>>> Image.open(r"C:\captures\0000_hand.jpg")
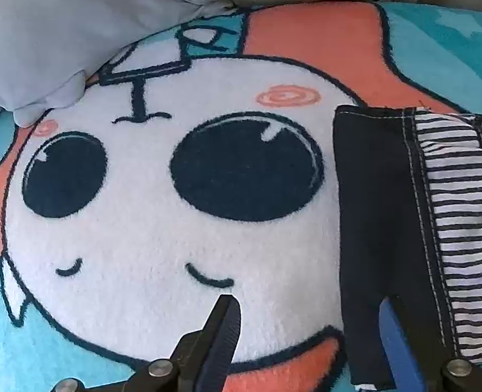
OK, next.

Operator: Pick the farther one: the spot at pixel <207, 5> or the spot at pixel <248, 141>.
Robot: The spot at pixel <207, 5>
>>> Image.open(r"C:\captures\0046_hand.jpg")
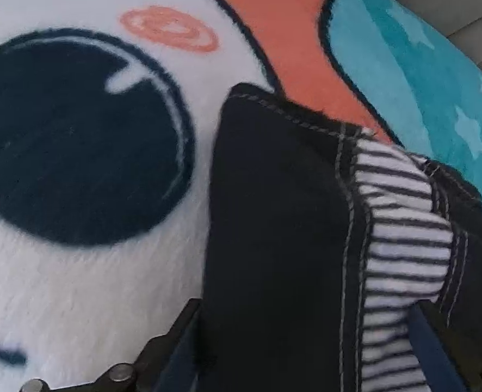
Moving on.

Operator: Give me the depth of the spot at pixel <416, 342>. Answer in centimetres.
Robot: 9.1 cm
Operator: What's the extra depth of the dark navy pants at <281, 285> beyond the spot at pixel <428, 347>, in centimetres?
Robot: 2.3 cm
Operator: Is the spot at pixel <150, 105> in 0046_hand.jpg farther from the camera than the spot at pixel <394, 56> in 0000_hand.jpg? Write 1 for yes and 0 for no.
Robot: 0
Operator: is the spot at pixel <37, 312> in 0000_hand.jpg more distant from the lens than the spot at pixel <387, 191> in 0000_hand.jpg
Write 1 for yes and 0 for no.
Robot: 1
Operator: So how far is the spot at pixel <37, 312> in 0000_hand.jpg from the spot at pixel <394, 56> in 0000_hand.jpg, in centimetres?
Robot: 36.7 cm
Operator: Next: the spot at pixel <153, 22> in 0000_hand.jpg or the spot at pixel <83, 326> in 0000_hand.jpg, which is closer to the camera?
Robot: The spot at pixel <83, 326> in 0000_hand.jpg
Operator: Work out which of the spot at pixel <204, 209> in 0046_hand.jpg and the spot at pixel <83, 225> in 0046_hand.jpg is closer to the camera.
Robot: The spot at pixel <83, 225> in 0046_hand.jpg
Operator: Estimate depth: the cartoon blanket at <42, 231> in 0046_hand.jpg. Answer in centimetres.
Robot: 10.2 cm
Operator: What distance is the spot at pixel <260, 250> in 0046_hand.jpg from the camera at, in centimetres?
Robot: 11.1 cm
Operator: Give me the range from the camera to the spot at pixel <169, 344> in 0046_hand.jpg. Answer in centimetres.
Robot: 8.9 cm
